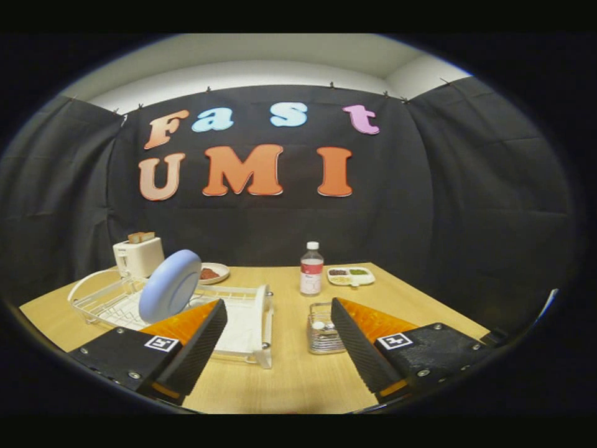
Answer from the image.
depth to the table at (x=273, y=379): 0.208 m.
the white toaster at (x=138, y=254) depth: 0.528 m.
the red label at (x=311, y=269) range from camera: 0.512 m.
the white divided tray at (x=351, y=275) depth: 0.645 m.
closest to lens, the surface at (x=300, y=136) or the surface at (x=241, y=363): The surface at (x=241, y=363).
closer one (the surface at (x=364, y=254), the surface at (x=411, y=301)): The surface at (x=411, y=301).
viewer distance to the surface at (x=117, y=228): 0.766 m.
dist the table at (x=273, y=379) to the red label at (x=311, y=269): 0.334 m.
